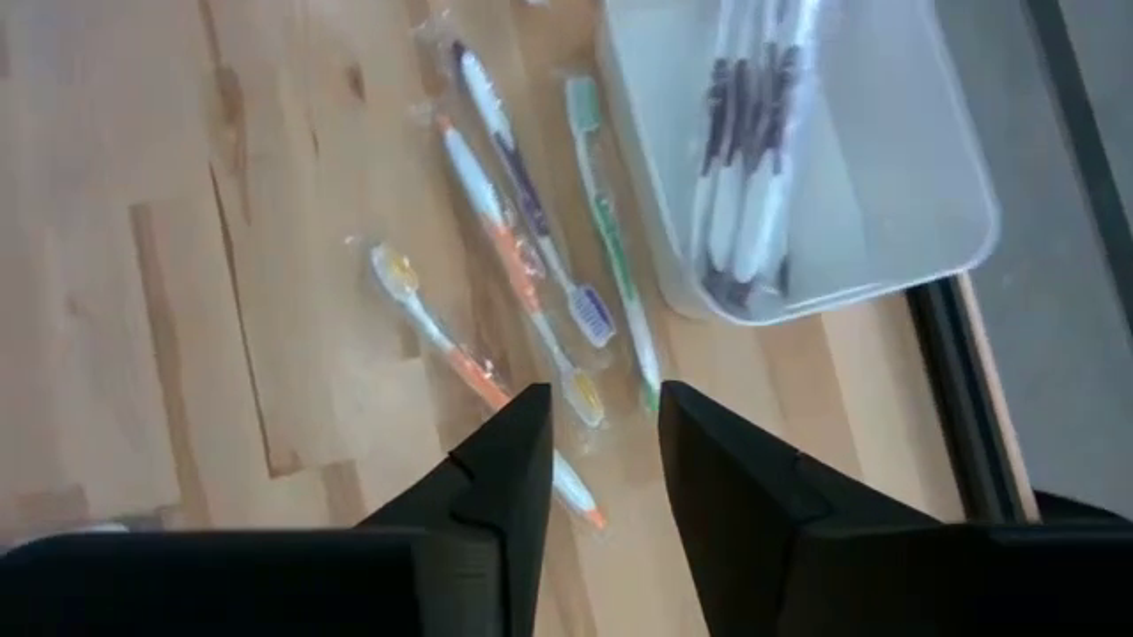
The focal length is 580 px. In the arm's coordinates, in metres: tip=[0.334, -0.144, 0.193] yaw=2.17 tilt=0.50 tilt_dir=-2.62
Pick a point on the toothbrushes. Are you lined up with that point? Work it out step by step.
Toothbrushes: pixel (516, 268)
Spot straight below the gripper: (566, 400)
Gap right in the picture ≈ -0.027 m
Gap up in the picture ≈ 0.069 m
Picture right, in the arm's axes = (cos(yaw), sin(yaw)) = (cos(2.17), sin(2.17)) = (-0.564, 0.826)
Picture up, in the arm's axes = (-sin(yaw), cos(yaw)) = (-0.826, -0.564)
Move = gap right × picture right + gap up × picture up = -0.027 × (-0.564, 0.826) + 0.069 × (-0.826, -0.564) = (-0.042, -0.061) m
Goal = tip + move = (0.334, -0.144) + (-0.042, -0.061) = (0.292, -0.205) m
Distance to move = √((-0.042)² + (-0.061)²) = 0.074 m
Lined up (within 0.02 m)? 0.074 ≥ 0.02, so no
